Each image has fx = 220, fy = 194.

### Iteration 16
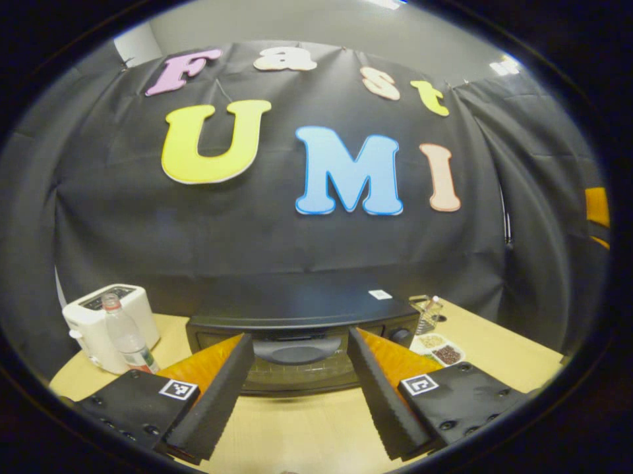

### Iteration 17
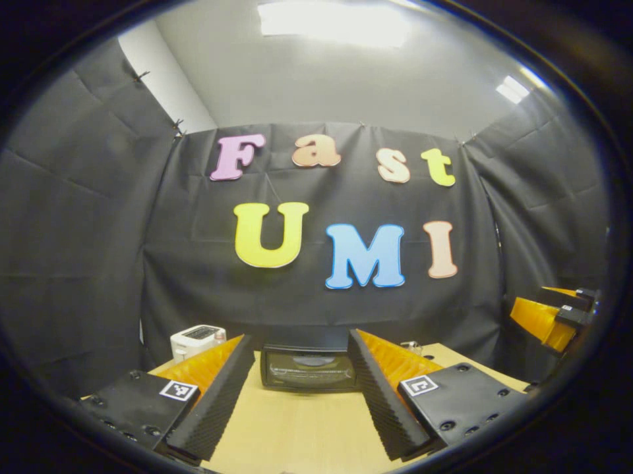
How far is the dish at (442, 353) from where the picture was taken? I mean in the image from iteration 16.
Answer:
36.8 cm.
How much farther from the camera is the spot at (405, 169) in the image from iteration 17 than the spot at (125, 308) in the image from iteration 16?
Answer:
79.8 cm.
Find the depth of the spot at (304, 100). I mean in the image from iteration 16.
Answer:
58.1 cm.
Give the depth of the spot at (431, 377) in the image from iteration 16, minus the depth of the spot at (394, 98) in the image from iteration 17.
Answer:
-175.0 cm.
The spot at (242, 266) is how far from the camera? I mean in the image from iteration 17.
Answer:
88.7 cm.
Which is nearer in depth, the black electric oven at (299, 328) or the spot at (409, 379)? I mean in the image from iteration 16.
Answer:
The spot at (409, 379).
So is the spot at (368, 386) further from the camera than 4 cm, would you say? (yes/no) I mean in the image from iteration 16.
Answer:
Yes.
